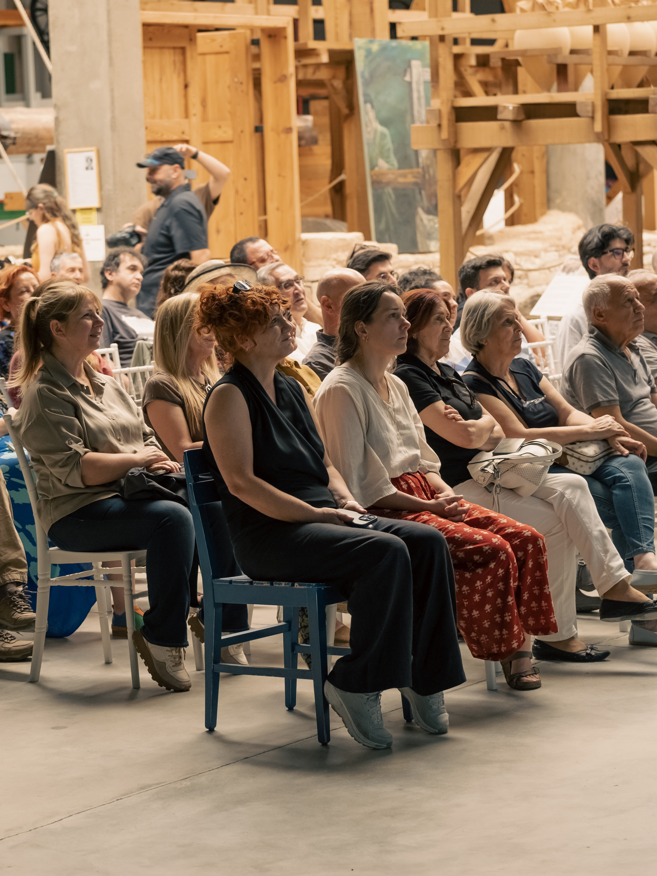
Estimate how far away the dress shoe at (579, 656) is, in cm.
942.4
